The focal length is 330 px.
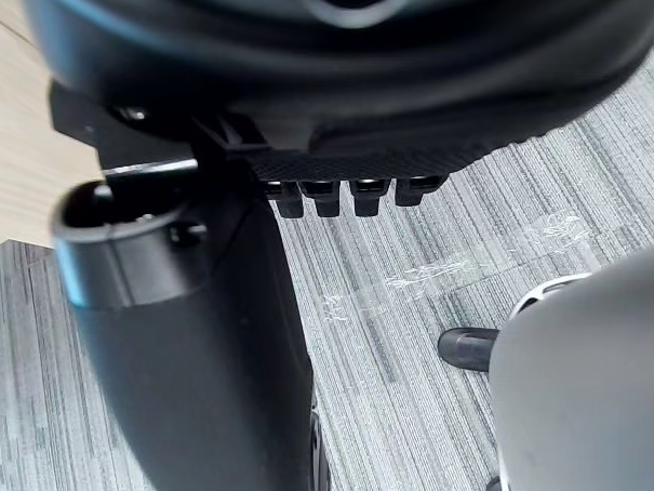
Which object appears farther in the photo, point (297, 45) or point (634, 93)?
point (634, 93)

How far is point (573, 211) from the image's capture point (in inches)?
21.03

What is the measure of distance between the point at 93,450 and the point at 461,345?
0.834 m

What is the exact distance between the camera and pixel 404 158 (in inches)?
2.81

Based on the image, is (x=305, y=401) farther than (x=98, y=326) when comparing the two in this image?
Yes

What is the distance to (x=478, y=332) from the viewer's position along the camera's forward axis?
0.504 meters

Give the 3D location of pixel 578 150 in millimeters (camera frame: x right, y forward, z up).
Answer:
(429, 550, 161)

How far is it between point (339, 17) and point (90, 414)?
990 millimetres

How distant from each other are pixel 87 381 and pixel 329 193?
0.930 meters

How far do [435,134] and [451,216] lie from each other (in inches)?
22.77

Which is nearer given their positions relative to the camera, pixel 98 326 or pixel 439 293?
pixel 98 326

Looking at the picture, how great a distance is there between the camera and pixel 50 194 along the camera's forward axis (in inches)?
15.60

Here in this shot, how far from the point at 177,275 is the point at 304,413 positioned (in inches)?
1.61

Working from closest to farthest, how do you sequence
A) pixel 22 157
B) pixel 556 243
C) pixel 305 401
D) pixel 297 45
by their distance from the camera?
pixel 297 45 → pixel 305 401 → pixel 22 157 → pixel 556 243

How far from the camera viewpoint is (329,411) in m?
0.597

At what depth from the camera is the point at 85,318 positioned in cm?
4.3

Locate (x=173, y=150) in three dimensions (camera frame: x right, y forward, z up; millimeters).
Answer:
(-22, 47, 13)

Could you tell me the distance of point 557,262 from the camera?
527 millimetres

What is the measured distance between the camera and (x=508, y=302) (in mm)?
538

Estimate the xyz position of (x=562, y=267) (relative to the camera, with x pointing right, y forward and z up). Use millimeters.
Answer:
(385, 523, -37)

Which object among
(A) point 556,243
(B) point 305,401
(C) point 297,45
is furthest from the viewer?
(A) point 556,243

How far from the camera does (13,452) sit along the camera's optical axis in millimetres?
795

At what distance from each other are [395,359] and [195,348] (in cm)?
58.4
